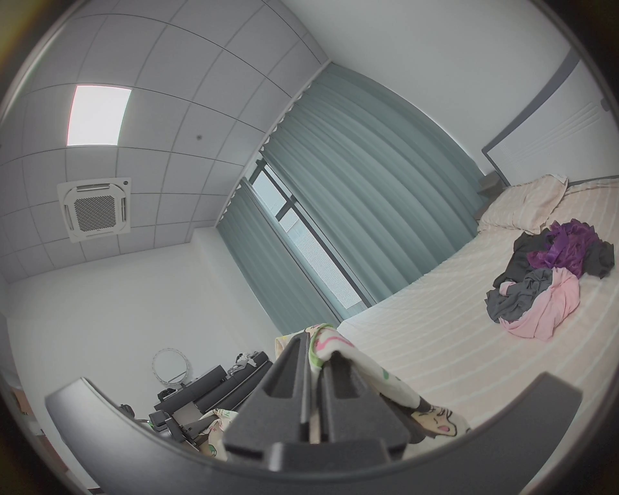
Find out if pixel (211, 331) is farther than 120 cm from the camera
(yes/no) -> yes
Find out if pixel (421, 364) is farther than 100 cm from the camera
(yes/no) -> no
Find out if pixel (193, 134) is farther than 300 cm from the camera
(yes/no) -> no
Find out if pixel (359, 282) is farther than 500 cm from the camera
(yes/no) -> no
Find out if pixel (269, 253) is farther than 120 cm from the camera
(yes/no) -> yes
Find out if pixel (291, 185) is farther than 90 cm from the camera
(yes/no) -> yes
